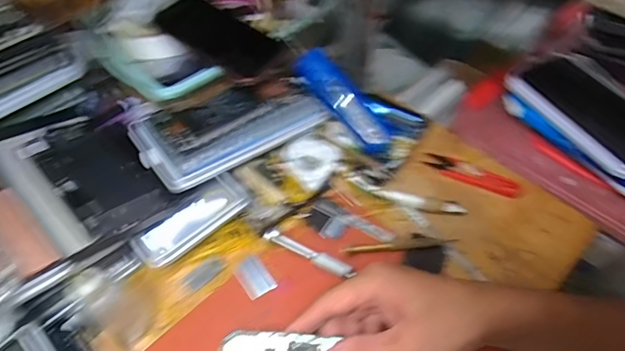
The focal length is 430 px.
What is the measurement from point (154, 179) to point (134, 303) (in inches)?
4.50

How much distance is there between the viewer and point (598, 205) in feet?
1.517

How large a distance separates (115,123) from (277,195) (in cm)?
18.4

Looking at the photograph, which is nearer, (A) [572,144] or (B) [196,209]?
(B) [196,209]

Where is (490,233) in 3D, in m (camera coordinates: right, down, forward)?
(0.173, 0.056, 0.415)

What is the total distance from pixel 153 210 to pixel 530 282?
1.129ft

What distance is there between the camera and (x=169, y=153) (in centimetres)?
40.7

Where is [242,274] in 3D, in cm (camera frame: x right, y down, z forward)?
(-6.3, 9.0, 38.9)

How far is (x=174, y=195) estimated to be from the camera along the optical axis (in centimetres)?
40.1

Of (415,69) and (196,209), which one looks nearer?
(196,209)

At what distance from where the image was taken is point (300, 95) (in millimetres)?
467

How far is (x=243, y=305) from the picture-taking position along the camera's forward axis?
377 millimetres

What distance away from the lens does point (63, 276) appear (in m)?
0.343

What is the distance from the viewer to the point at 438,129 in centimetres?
48.9

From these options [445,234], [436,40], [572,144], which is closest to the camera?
[445,234]

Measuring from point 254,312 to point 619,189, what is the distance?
15.92 inches

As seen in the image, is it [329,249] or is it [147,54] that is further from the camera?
[147,54]

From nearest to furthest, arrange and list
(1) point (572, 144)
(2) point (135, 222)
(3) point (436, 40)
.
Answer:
(2) point (135, 222) < (1) point (572, 144) < (3) point (436, 40)

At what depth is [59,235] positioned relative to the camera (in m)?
0.355

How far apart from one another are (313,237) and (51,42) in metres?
0.331

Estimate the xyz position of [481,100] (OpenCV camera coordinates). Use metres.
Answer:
(0.238, -0.106, 0.601)

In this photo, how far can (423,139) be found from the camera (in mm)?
483

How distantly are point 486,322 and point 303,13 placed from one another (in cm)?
41.6
